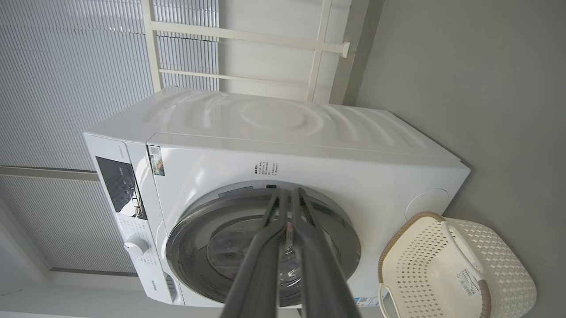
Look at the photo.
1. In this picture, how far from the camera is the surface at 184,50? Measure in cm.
113.0
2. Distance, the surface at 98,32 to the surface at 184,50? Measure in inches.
17.8
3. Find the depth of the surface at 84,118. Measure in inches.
51.2
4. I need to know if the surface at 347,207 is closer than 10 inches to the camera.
Nope
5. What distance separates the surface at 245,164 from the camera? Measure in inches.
16.8
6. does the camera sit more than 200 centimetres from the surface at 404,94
Nope
